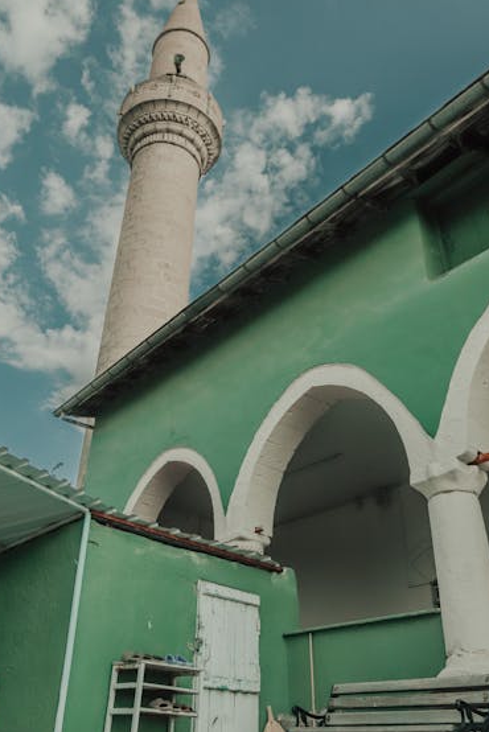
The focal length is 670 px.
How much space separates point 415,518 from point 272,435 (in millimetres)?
4451

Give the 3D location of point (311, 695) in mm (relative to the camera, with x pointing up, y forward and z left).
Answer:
(-3105, 6491, -623)

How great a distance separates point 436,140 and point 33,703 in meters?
6.06

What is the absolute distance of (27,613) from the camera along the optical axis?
5522mm

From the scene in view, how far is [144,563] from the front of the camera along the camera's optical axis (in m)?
5.92

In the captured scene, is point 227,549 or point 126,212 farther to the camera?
point 126,212

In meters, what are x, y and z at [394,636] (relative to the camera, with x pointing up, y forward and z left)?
(-2.35, 6.02, -1.30)

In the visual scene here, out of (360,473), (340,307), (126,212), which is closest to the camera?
(340,307)

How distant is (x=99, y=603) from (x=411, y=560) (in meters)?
6.72

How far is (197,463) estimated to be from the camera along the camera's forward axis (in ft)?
28.7

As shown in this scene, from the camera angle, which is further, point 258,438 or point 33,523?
point 258,438

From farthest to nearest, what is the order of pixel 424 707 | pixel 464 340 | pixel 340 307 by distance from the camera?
pixel 340 307
pixel 464 340
pixel 424 707

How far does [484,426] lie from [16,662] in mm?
4310

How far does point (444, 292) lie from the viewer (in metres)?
6.43

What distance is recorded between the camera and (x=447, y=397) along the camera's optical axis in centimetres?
595

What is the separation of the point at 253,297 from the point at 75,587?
4.61 m

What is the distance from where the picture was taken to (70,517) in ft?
18.3

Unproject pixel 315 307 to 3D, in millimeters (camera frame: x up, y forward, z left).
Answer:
(694, 7870, -827)

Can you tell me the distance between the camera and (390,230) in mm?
7301

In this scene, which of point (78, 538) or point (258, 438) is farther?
point (258, 438)

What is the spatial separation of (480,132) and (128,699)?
6027 millimetres

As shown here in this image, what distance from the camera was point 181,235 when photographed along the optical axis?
15.3 metres

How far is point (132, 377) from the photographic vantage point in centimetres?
1047
